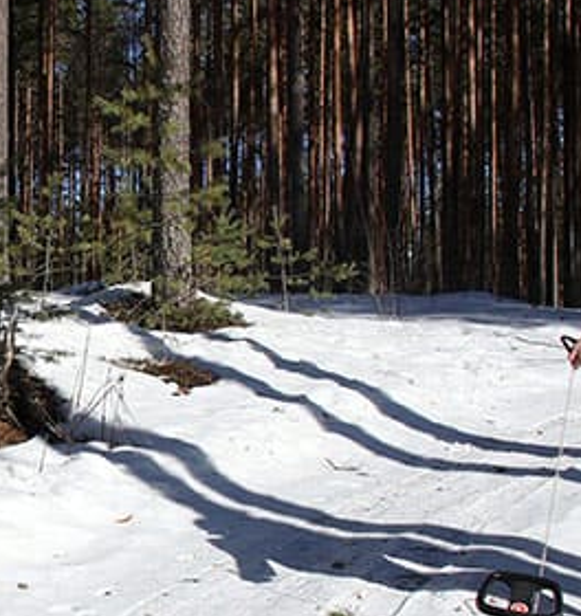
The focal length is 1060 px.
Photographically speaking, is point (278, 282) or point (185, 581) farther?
point (278, 282)

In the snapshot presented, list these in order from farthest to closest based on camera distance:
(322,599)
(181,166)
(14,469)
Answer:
(181,166), (14,469), (322,599)

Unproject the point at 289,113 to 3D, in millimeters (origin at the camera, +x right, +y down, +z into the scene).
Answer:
(1, -3795, 21173)

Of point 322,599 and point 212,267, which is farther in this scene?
point 212,267

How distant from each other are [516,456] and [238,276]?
13.7 feet

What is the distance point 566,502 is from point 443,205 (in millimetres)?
24395

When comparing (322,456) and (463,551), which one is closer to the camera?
(463,551)

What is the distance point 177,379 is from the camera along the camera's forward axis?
859 cm

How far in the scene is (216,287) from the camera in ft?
34.1

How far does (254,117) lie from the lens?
3249 cm

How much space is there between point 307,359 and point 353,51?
58.9 feet

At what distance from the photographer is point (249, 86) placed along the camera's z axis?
101ft

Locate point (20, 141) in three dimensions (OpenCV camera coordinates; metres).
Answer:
(-9.47, -5.80, 38.50)

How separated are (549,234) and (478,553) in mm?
22257

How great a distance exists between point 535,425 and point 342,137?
69.9 ft

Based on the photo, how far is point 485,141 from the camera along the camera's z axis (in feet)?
93.6

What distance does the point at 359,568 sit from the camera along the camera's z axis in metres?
4.88

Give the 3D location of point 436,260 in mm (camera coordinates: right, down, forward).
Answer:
(4172, -1321, 30104)

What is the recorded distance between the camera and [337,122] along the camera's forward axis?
28.5 m

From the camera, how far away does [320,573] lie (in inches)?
191

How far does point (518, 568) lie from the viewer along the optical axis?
15.6 feet

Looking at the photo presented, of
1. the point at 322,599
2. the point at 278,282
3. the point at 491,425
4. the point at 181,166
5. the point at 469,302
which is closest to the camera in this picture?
the point at 322,599

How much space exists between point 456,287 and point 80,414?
19.9 meters
